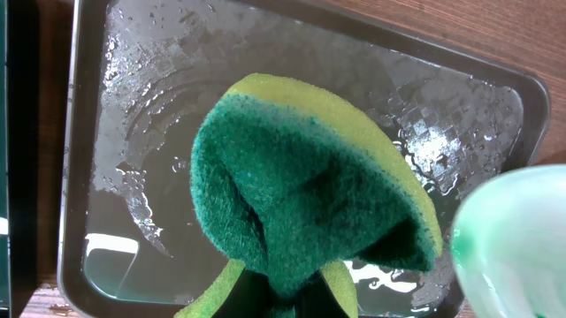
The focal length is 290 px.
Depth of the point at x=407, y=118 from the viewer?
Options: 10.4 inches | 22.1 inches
10.4 inches
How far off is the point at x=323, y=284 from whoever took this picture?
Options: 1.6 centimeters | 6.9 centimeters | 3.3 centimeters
6.9 centimeters
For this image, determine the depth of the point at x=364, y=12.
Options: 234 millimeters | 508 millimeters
234 millimeters
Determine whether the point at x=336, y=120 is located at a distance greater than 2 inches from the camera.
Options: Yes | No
Yes
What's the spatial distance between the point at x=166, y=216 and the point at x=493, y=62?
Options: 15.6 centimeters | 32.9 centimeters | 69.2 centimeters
32.9 centimeters
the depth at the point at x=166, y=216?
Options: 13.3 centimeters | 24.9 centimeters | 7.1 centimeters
24.9 centimeters
